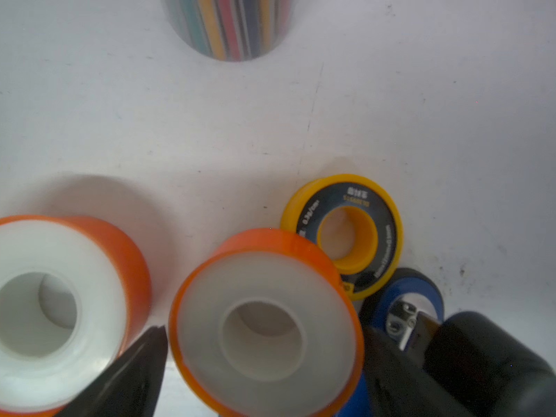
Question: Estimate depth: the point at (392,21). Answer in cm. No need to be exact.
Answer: 13 centimetres, roughly.

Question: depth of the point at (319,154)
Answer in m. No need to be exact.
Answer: It's 0.13 metres away.

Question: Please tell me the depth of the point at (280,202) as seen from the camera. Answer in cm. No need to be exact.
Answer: 12 centimetres from the camera.

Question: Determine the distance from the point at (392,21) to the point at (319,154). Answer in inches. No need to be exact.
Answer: Just about 3 inches.

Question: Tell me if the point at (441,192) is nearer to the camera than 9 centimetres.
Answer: No.

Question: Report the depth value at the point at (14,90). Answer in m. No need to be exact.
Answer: The camera is 0.10 metres from the point at (14,90).

